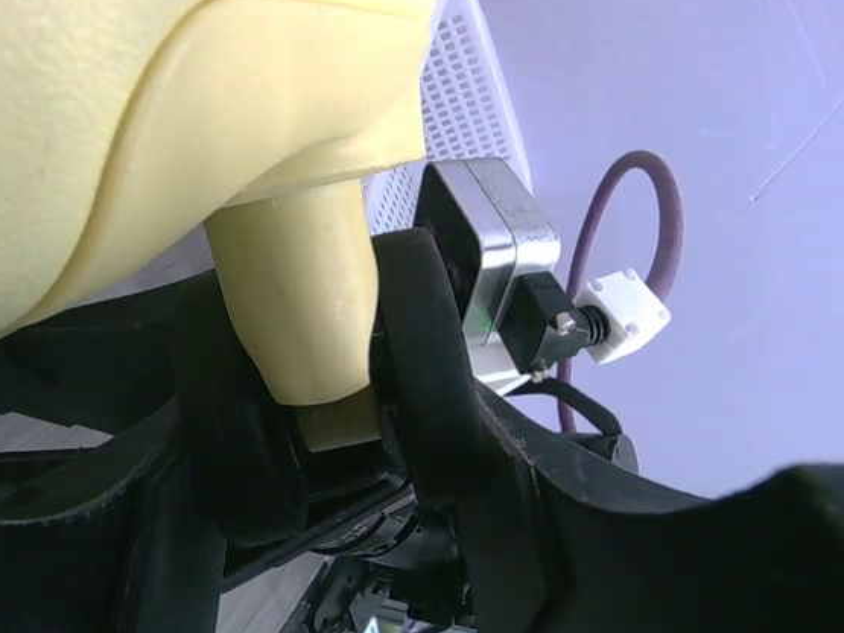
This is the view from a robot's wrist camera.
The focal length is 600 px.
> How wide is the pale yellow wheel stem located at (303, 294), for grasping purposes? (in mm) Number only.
27
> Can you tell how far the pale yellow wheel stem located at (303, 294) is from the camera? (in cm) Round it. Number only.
10
